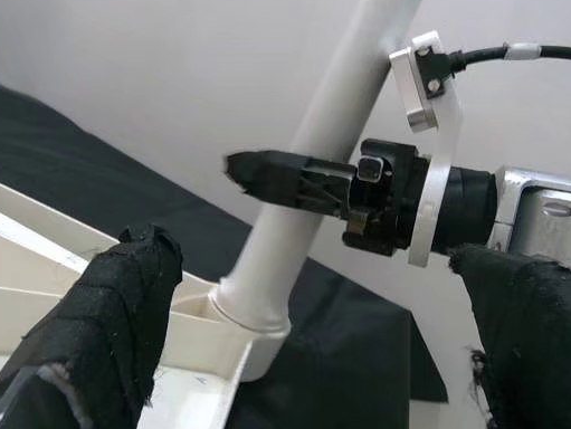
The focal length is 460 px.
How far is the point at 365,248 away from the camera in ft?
0.795

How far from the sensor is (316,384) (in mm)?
334

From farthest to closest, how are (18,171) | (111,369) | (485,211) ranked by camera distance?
(18,171) > (485,211) > (111,369)

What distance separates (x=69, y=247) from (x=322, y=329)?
0.758 ft

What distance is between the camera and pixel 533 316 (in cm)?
7.6

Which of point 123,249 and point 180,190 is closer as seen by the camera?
point 123,249

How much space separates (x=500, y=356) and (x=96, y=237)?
0.894ft

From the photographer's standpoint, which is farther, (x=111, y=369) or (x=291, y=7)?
(x=291, y=7)

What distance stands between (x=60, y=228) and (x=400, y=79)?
0.227 metres

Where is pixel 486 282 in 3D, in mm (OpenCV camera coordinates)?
(41, 14, 93)

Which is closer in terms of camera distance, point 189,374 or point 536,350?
point 536,350

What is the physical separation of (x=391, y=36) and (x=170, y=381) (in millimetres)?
231

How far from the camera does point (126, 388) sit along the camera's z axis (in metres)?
0.074

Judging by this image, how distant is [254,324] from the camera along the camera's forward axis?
293 mm

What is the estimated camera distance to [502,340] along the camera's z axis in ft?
0.278

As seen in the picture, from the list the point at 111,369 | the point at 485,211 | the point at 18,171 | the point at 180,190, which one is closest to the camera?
the point at 111,369

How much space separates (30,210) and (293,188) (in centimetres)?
17.5

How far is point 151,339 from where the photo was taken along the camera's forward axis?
0.278 ft

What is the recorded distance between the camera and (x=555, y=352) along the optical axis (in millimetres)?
70

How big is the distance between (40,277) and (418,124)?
0.733 feet

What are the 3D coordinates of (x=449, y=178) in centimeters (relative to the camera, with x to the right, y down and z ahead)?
(8.2, -1.8, 22.8)

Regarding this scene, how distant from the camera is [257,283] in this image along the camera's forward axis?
0.951 feet

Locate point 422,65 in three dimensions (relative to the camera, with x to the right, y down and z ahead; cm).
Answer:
(6.8, -7.4, 22.5)
